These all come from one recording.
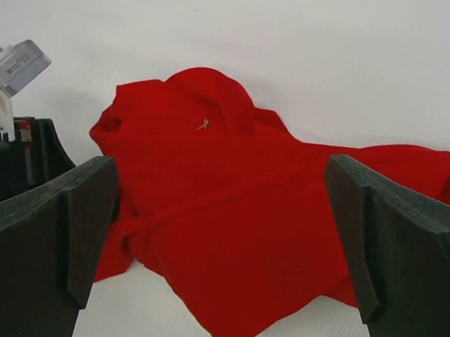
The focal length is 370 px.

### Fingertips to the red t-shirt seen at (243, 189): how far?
15.6 cm

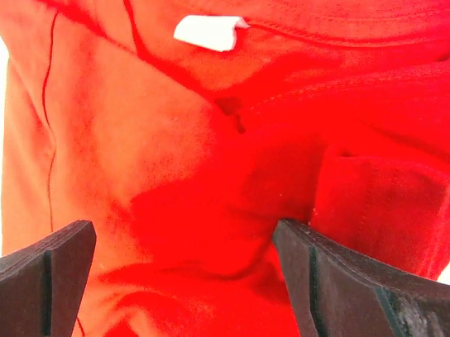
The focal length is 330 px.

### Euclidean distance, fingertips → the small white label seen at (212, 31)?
8.5 cm

